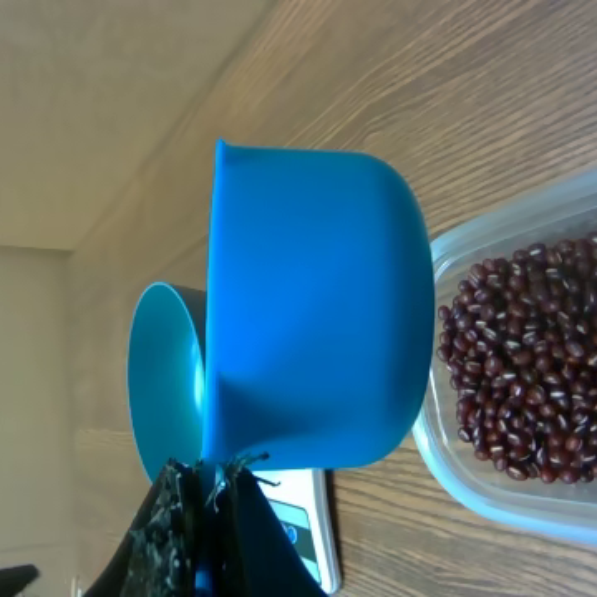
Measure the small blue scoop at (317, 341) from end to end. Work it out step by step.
Physical span ≈ 6.1 cm
Endpoints: (310, 466), (329, 151)
Apparent span = √((329 - 310)² + (466 - 151)²) = 316 px
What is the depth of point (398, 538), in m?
0.335
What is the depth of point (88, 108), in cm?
61.7
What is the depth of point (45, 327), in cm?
115.4
